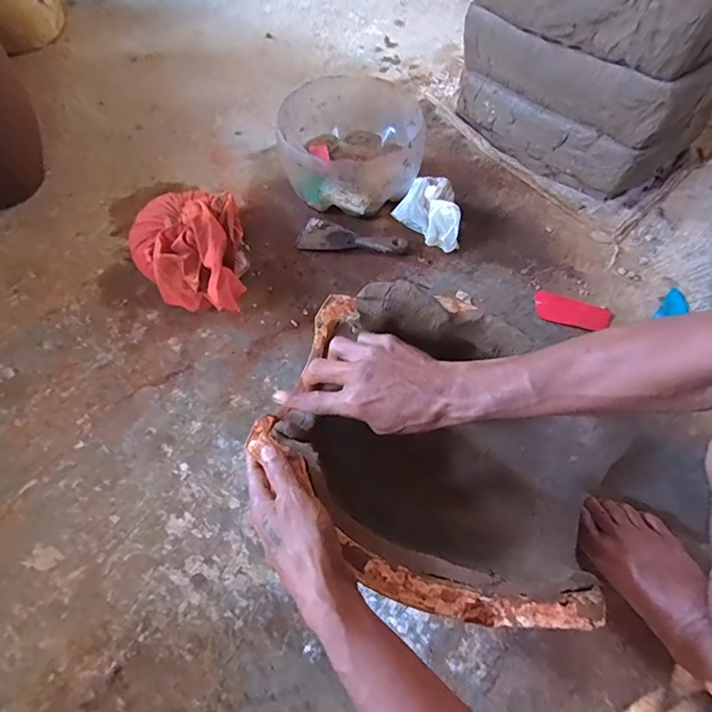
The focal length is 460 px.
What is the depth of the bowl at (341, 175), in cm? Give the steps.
Edges: (276, 145), (424, 145)
True size ~ 26.2 cm
Apparent size = 424 - 276 = 148 px
Distance from the camera = focal length * true size / apparent size = 460 * 26.2 / 148 = 81.4 cm
